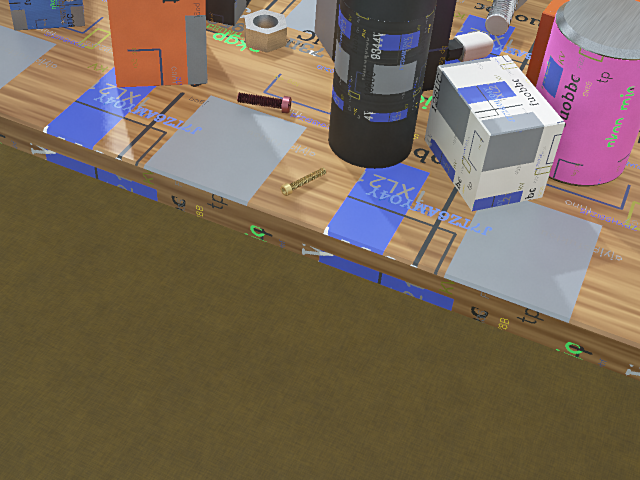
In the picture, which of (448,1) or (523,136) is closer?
(523,136)

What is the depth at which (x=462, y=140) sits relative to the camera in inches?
23.77

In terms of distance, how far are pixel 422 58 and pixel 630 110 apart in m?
0.137

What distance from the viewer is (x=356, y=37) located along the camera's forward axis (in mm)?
572

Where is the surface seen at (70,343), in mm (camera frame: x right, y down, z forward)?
(-412, 171, 1530)

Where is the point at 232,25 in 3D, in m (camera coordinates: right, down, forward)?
(-0.071, -0.175, 0.754)

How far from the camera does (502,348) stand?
5.188 feet

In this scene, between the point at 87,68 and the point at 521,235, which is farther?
the point at 87,68

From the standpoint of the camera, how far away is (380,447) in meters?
1.425

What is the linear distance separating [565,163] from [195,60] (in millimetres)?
274

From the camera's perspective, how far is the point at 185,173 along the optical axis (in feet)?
2.036

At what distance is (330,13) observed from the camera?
709 millimetres

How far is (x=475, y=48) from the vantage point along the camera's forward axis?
0.729 meters

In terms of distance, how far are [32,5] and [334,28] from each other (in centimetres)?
23.5

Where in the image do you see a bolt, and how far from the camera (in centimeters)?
[301,182], 61.3 centimeters

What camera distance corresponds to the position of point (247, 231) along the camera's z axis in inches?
24.41

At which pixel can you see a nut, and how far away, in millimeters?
[265,30], 721 millimeters

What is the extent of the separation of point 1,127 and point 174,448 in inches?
32.99

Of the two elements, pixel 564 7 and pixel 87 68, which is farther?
pixel 87 68
